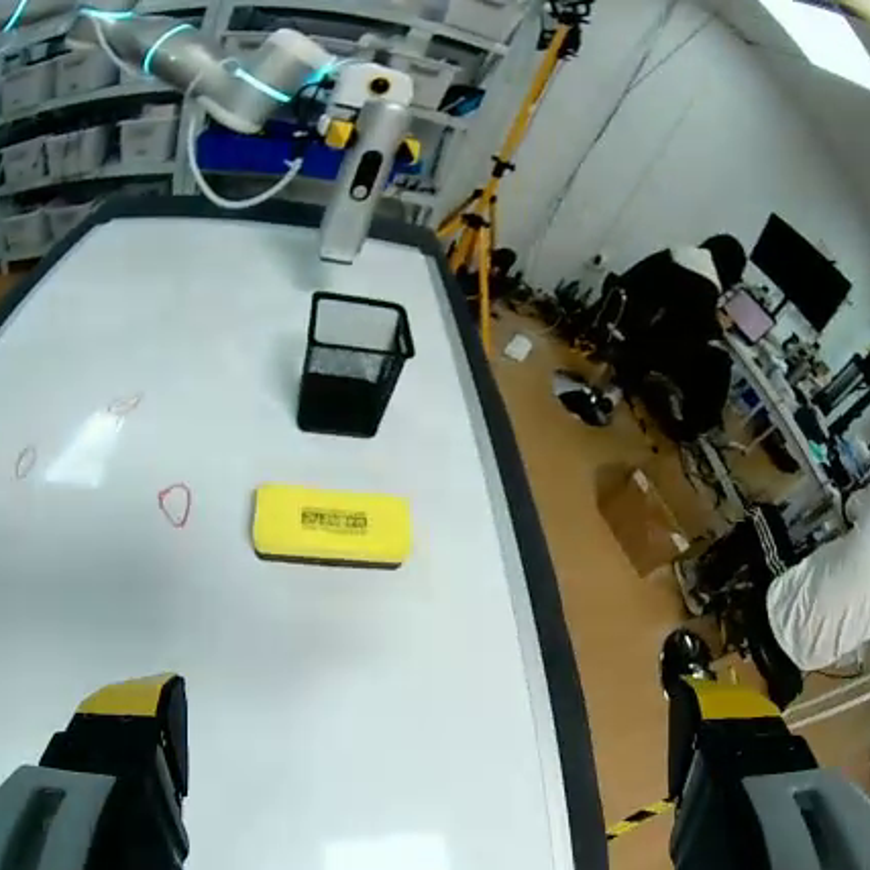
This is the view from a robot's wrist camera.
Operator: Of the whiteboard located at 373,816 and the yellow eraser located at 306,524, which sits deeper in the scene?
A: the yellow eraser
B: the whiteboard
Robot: A
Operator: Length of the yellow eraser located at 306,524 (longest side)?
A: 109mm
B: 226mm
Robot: A
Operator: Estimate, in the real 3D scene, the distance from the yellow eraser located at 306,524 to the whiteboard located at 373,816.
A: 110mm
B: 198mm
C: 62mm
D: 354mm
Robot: B
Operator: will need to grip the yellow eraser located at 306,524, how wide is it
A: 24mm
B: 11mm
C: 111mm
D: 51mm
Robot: D
